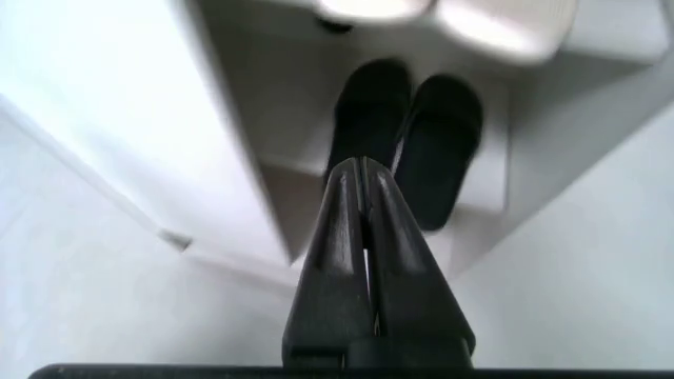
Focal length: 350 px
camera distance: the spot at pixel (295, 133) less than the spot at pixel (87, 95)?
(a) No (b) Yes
(a) No
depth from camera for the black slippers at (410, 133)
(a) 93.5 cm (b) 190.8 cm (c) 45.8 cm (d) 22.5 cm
(c) 45.8 cm
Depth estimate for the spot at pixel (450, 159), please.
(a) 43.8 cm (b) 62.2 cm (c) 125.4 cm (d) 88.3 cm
(a) 43.8 cm
